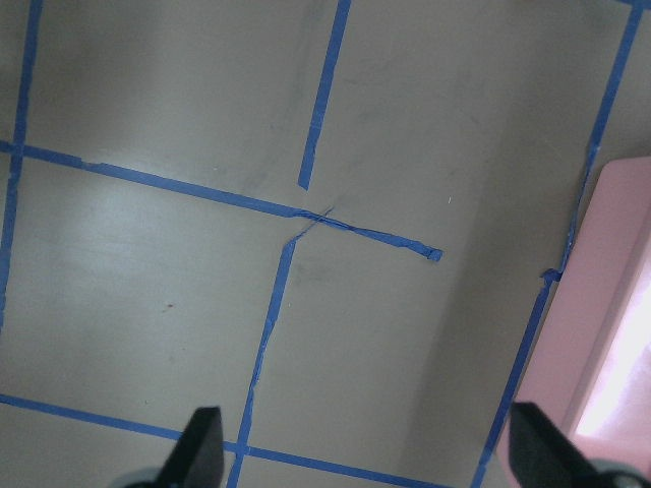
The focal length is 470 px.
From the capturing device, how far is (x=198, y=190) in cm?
41.1

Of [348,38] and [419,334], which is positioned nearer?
[348,38]

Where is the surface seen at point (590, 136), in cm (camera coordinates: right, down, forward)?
(22.8, -9.4, 40.8)

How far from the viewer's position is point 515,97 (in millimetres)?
400

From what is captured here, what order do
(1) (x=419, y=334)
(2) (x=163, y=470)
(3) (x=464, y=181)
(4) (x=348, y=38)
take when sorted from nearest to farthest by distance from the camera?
(2) (x=163, y=470), (4) (x=348, y=38), (3) (x=464, y=181), (1) (x=419, y=334)

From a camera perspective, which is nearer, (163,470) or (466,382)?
(163,470)

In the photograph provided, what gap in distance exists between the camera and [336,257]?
425mm

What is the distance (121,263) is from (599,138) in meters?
0.435

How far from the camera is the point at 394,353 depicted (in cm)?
44.5

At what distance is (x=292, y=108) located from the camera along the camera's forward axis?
0.399 meters

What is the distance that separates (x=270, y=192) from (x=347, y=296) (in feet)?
0.384

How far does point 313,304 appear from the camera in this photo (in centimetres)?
43.4

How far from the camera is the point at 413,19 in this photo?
0.387m

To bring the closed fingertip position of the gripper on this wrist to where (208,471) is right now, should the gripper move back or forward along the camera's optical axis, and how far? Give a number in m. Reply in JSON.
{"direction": "back", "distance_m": 0.031}

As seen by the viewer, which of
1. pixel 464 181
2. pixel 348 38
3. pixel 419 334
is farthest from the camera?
pixel 419 334

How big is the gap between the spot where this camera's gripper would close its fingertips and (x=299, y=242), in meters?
0.271

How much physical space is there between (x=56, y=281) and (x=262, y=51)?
0.274 metres

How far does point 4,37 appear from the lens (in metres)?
0.384

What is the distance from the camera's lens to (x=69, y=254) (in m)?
0.421

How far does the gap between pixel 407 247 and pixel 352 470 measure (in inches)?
9.07

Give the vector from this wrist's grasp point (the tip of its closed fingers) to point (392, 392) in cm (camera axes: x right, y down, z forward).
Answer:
(5.0, 8.3, 29.2)

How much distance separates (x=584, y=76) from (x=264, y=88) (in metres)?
0.270

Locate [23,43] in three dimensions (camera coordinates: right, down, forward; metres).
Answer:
(-0.249, -0.166, 0.385)

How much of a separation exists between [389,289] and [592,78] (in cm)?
24.9

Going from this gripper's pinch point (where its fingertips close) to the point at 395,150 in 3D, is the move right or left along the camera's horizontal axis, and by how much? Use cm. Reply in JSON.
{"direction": "right", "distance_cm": 4.7}

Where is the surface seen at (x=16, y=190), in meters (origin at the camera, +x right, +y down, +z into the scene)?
(-0.269, -0.048, 0.409)
